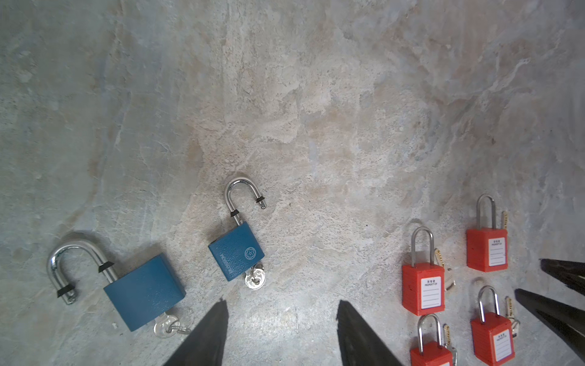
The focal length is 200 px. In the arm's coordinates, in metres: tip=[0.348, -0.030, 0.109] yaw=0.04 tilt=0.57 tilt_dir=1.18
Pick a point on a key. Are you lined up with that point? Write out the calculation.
Key: at (254, 278)
Spot straight below the gripper: (253, 260)
Error right in the picture ≈ 0.002 m
Error up in the picture ≈ -0.017 m
Picture right, in the arm's axes = (cos(yaw), sin(yaw)) = (cos(0.04), sin(0.04)) = (0.999, 0.040)
Picture up, in the arm's axes = (-sin(yaw), cos(yaw)) = (-0.040, 0.999)
Move = error right × picture right + error up × picture up = 0.002 × (0.999, 0.040) + (-0.017) × (-0.040, 0.999) = (0.003, -0.017) m
New position = tip + move = (0.348, -0.030) + (0.003, -0.017) = (0.351, -0.047) m
Length of the move = √(0.003² + (-0.017)²) = 0.017 m
Lined up (within 0.02 m)? 0.017 < 0.02, so yes
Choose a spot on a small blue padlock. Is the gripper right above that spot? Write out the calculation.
Small blue padlock: at (237, 252)
Spot straight below the gripper: (253, 260)
Error right in the picture ≈ -0.015 m
Error up in the picture ≈ 0.009 m
Picture right, in the arm's axes = (cos(yaw), sin(yaw)) = (cos(0.04), sin(0.04)) = (0.999, 0.040)
Picture up, in the arm's axes = (-sin(yaw), cos(yaw)) = (-0.040, 0.999)
Move = error right × picture right + error up × picture up = -0.015 × (0.999, 0.040) + 0.009 × (-0.040, 0.999) = (-0.015, 0.008) m
New position = tip + move = (0.348, -0.030) + (-0.015, 0.008) = (0.333, -0.022) m
Length of the move = √((-0.015)² + 0.008²) = 0.017 m
Lined up (within 0.02 m)? 0.017 < 0.02, so yes
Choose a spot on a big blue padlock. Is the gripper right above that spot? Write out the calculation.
Big blue padlock: at (145, 291)
Spot straight below the gripper: (253, 260)
Error right in the picture ≈ -0.084 m
Error up in the picture ≈ -0.016 m
Picture right, in the arm's axes = (cos(yaw), sin(yaw)) = (cos(0.04), sin(0.04)) = (0.999, 0.040)
Picture up, in the arm's axes = (-sin(yaw), cos(yaw)) = (-0.040, 0.999)
Move = error right × picture right + error up × picture up = -0.084 × (0.999, 0.040) + (-0.016) × (-0.040, 0.999) = (-0.083, -0.019) m
New position = tip + move = (0.348, -0.030) + (-0.083, -0.019) = (0.265, -0.049) m
Length of the move = √((-0.083)² + (-0.019)²) = 0.085 m
Lined up (within 0.02 m)? 0.085 ≥ 0.02, so no
